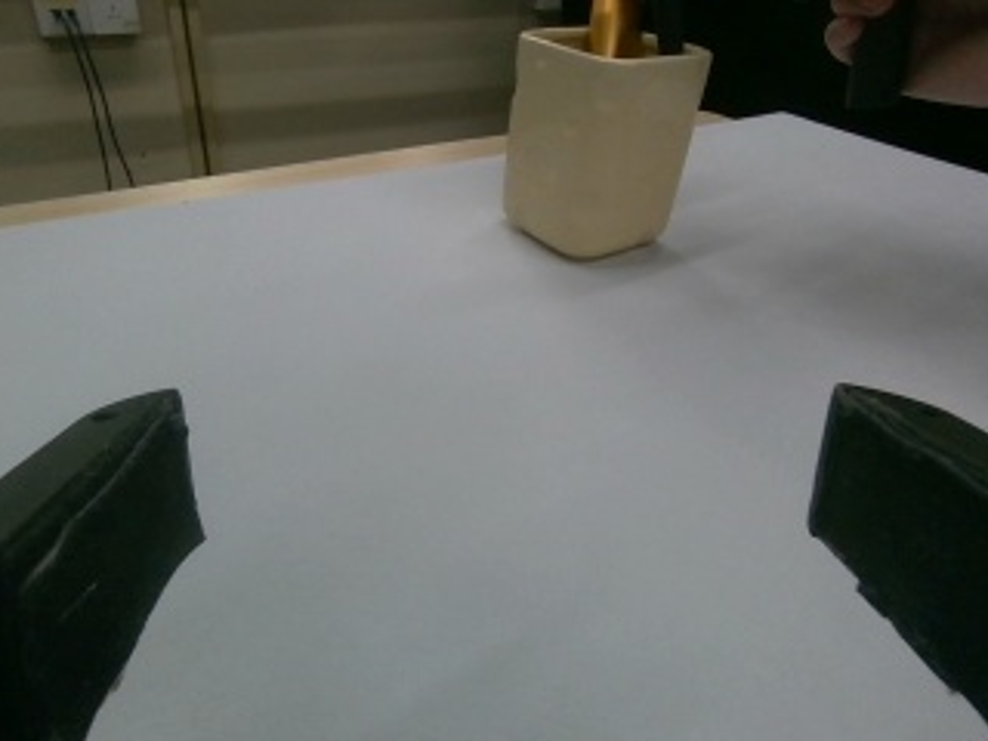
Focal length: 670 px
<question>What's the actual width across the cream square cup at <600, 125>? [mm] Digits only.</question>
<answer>96</answer>
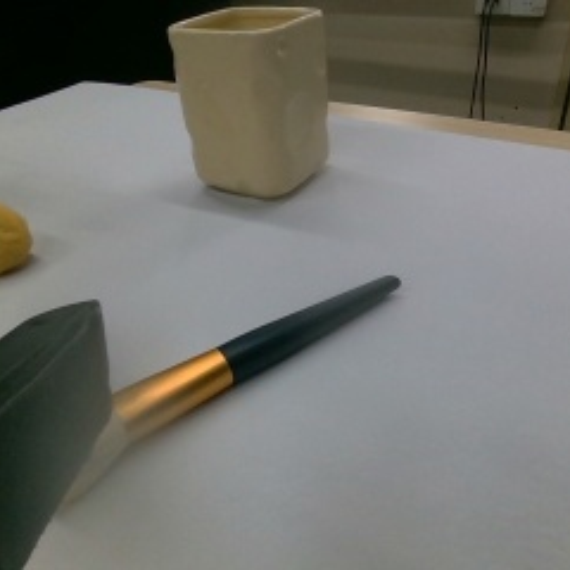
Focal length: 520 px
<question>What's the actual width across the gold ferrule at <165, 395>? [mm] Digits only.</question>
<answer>18</answer>
